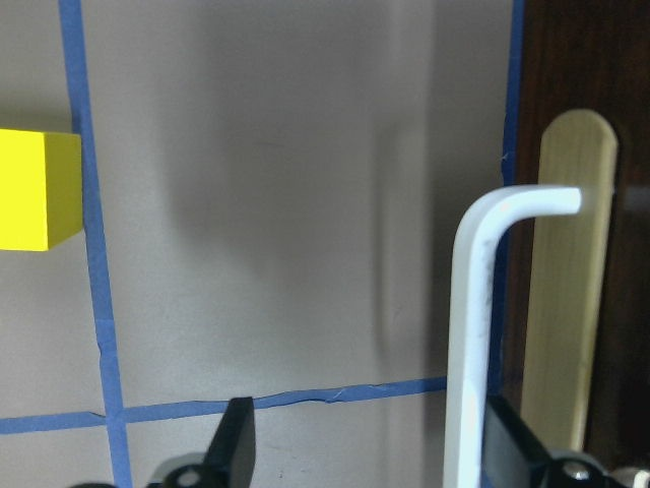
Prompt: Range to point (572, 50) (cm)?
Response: 16.4 cm

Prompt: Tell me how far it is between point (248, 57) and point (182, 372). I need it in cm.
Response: 18.2 cm

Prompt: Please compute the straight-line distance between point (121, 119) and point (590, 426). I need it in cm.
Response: 24.6 cm

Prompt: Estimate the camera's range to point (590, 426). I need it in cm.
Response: 15.1 cm

